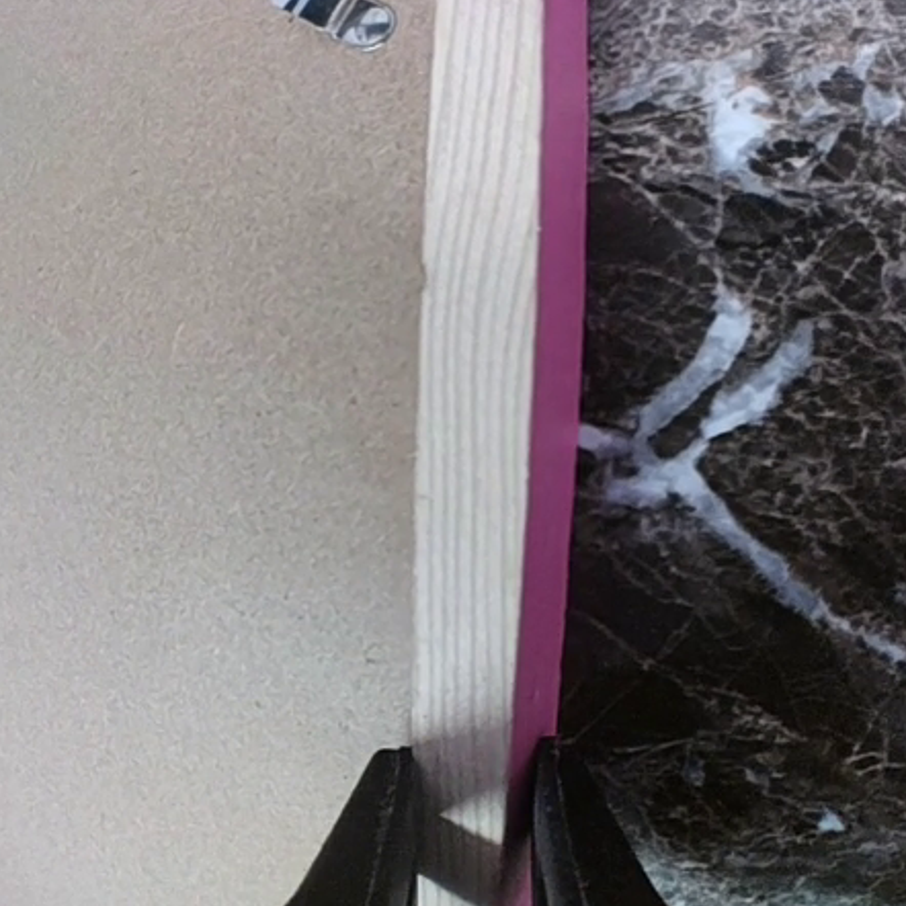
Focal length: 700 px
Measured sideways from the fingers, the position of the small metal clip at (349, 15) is 2.1 cm left.
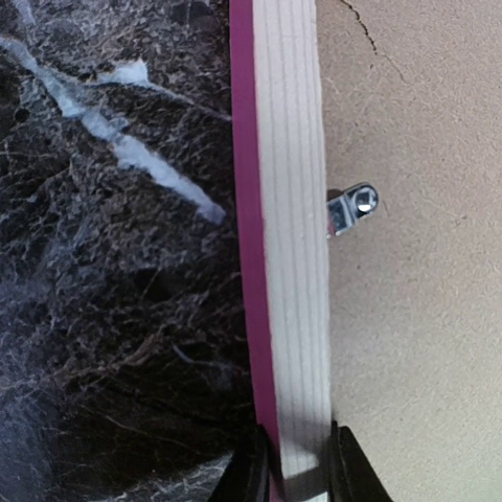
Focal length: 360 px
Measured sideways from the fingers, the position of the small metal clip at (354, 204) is 1.3 cm right.
